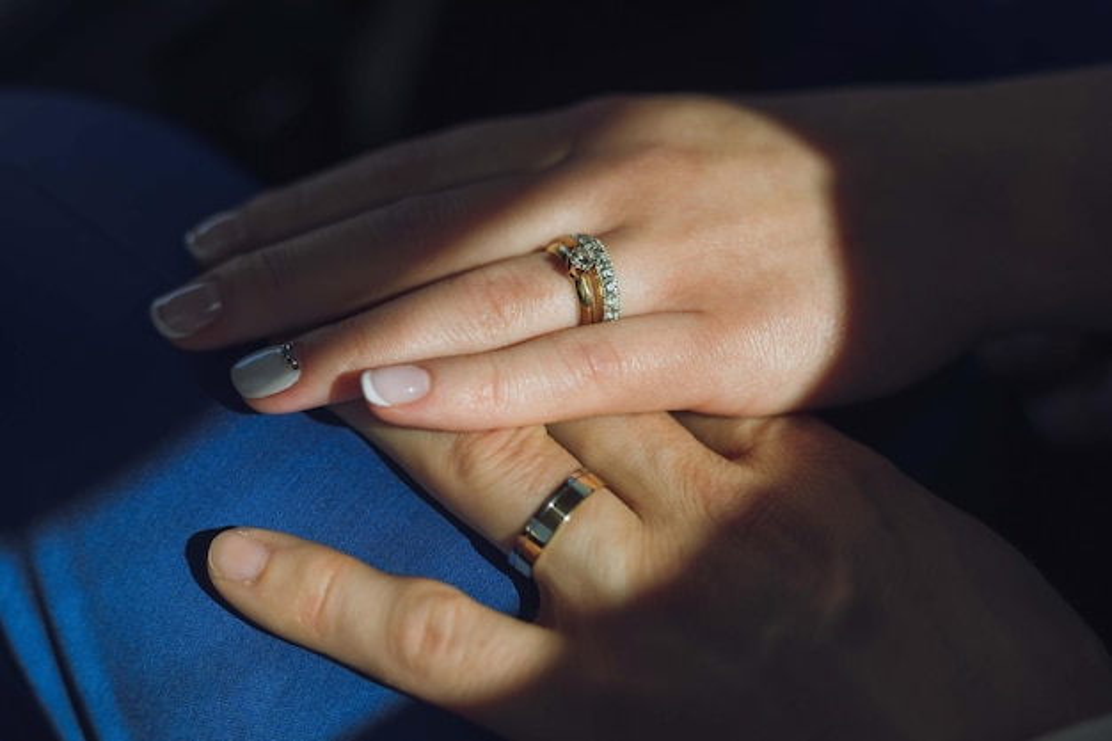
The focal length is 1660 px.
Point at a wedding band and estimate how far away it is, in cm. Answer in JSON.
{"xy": [551, 519], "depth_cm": 31.4}
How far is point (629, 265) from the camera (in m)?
0.339
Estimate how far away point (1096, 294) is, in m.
0.353
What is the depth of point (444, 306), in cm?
32.9
